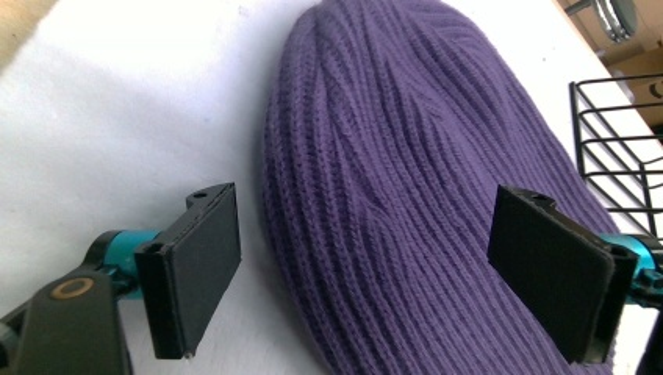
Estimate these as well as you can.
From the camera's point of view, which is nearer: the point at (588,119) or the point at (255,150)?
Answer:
Closer: the point at (255,150)
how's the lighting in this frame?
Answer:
It's bright, with the white surface looking washed out in places.
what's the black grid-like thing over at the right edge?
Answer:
a wire basket or rack
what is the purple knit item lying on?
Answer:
a white surface
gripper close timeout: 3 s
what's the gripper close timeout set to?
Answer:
3 s
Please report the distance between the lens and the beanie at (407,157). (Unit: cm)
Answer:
12.2 cm or so.
